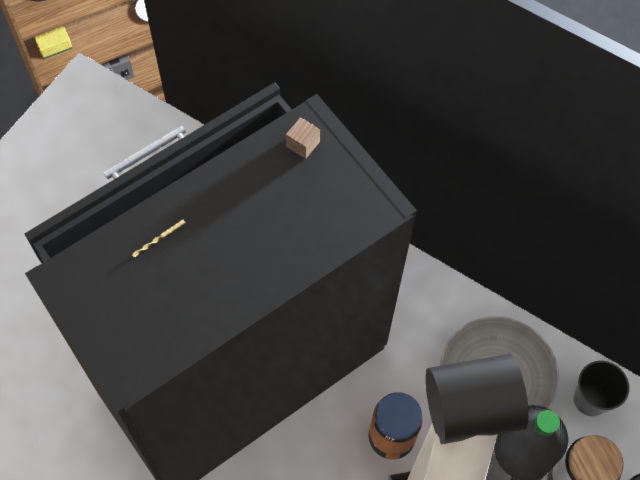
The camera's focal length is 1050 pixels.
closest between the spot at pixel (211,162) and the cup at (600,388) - the spot at pixel (211,162)
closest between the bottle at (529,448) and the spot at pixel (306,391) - the bottle at (529,448)
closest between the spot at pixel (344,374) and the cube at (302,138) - the cube at (302,138)
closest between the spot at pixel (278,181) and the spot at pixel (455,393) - the spot at pixel (455,393)
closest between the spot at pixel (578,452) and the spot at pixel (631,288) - the spot at pixel (578,452)
